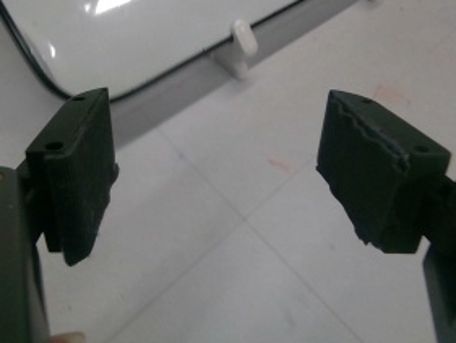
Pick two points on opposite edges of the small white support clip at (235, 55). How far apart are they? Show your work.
Actual span ≈ 3.1 cm
Edge pixels: (226, 69), (252, 31)
Span in the image = √((252 − 226)² + (69 − 31)²) = 46 px
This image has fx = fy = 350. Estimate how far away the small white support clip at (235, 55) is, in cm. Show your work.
Depth = focal length × actual span ÷ span in the image = 350 × 3.1 ÷ 46 = 23.6 cm
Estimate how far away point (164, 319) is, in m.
0.154
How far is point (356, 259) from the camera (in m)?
0.180
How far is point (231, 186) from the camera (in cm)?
19.5
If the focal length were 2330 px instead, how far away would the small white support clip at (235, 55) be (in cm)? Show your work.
Depth = focal length × actual span ÷ span in the image = 2330 × 3.1 ÷ 46 = 157.0 cm
